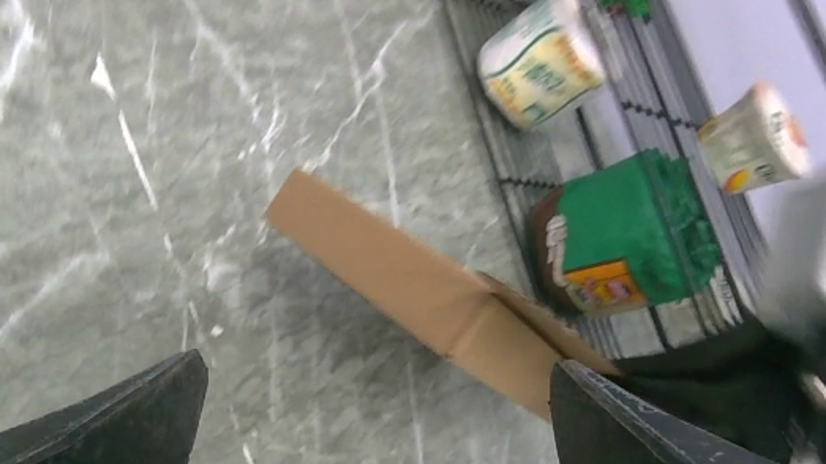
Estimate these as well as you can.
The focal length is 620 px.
Given a 20cm finger opening, is the green packet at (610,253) too wide?
=> no
To land on the green packet, should the box at (498,335) move up or down on screen?
=> up
The box at (498,335) stays put while the green packet is moved to it. Is that move closer to the camera or farther from the camera?
=> closer
